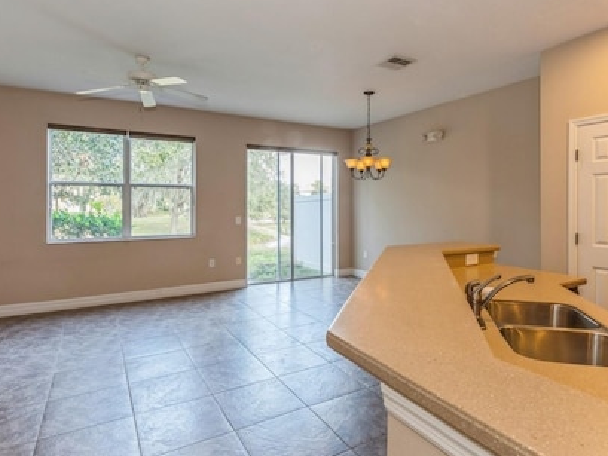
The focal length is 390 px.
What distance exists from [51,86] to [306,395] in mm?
4484

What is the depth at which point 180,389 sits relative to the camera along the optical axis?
116 inches

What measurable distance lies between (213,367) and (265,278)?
331 centimetres

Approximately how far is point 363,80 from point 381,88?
383 mm

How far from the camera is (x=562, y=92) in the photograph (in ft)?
10.2

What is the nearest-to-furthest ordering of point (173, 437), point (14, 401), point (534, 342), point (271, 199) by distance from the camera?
point (534, 342) → point (173, 437) → point (14, 401) → point (271, 199)

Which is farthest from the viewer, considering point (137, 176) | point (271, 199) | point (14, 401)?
point (271, 199)

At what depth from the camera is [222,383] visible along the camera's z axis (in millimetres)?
3028

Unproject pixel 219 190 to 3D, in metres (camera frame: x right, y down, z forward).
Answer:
(-1.26, -0.58, 5.94)

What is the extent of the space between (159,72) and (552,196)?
12.8 feet

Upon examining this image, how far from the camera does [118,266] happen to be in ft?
17.6

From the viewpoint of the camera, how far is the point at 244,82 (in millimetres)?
4330

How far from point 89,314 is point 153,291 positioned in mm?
869

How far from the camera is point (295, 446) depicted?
2.27 m

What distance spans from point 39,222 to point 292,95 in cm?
343

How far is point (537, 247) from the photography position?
163 inches

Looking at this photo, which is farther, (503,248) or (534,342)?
(503,248)

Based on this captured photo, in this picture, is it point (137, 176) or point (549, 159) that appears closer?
point (549, 159)

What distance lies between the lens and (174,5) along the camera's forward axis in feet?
8.68

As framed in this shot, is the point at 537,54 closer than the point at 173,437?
No

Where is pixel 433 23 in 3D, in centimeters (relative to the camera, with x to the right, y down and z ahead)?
(98, -154, 280)

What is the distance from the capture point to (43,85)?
458 centimetres

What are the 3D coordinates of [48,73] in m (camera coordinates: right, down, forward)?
(-2.67, -1.64, 4.15)
